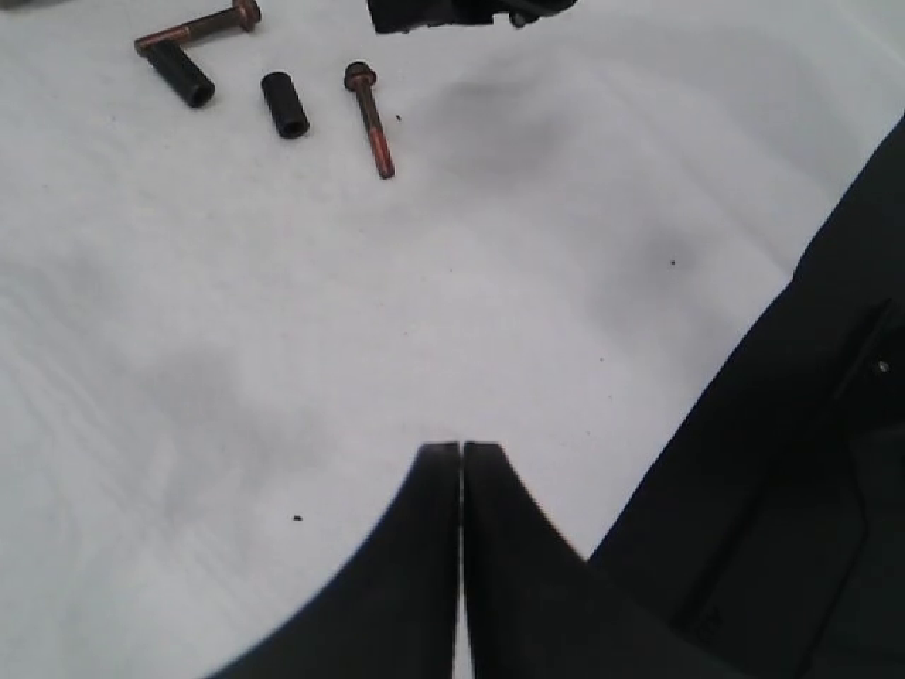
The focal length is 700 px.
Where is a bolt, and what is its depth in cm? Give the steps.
Location: (359, 78)
Edges: (353, 63), (394, 167)
Size in the image = sqrt((394 - 353)^2 + (167 - 63)^2) = 112 px
Actual size ≈ 7.2 cm
Distance = focal length * actual size / size in the image = 700 * 7.2 / 112 = 45.0 cm
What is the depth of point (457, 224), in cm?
43.3
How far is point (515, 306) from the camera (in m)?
0.423
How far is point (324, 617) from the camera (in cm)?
6.8
